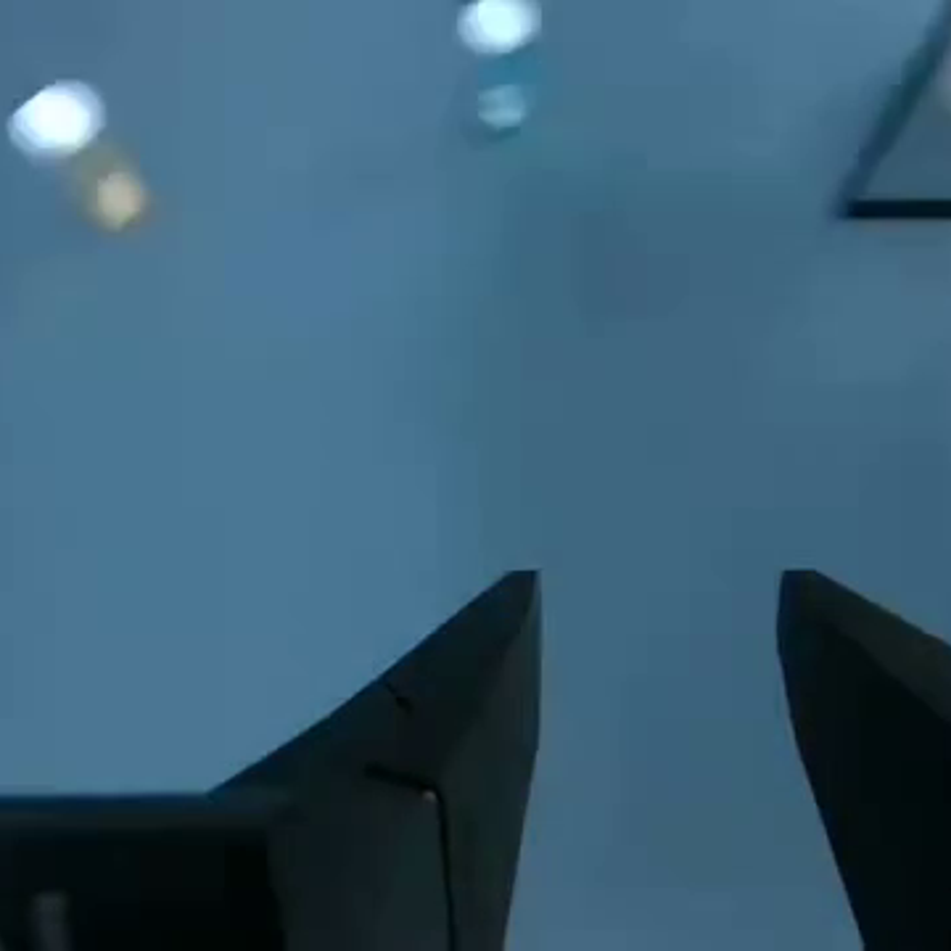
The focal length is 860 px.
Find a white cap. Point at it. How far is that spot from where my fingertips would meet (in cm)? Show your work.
Where the fingertips would meet: pixel (683, 616), depth ≈ 10.9 cm
White cap: pixel (56, 122), depth ≈ 33.5 cm
Ahead = object depth - fingertip depth = 33.5 - 10.9 = 22.6 cm
Right of the fingertips ≈ -22.5 cm
Down from the fingertips ≈ -15.5 cm
Straight-line distance = sqrt(ahead^2 + right^2 + down^2) = sqrt(22.6^2 + (-22.5)^2 + (-15.5)^2) = 35.5 cm
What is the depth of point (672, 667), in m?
0.34
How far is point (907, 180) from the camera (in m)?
0.43
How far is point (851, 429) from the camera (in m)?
0.39
